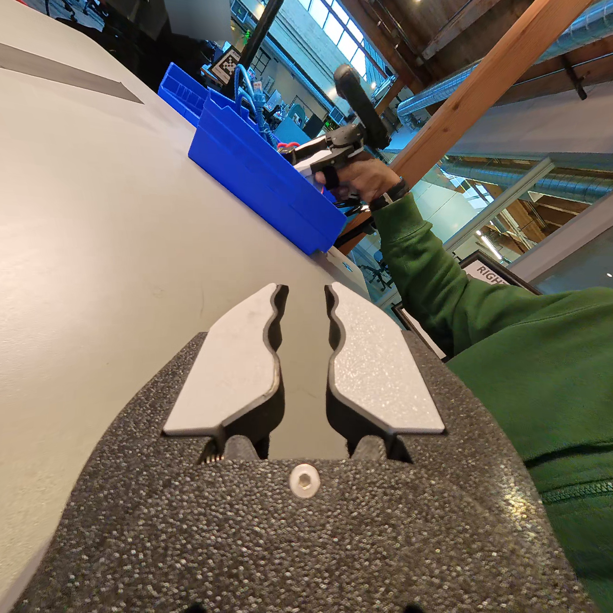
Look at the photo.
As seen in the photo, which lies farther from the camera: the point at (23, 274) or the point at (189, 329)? The point at (189, 329).
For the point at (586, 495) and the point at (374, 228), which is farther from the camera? The point at (374, 228).
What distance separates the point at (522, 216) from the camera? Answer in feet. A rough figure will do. Approximately 14ft.
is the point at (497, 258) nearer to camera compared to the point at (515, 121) No.
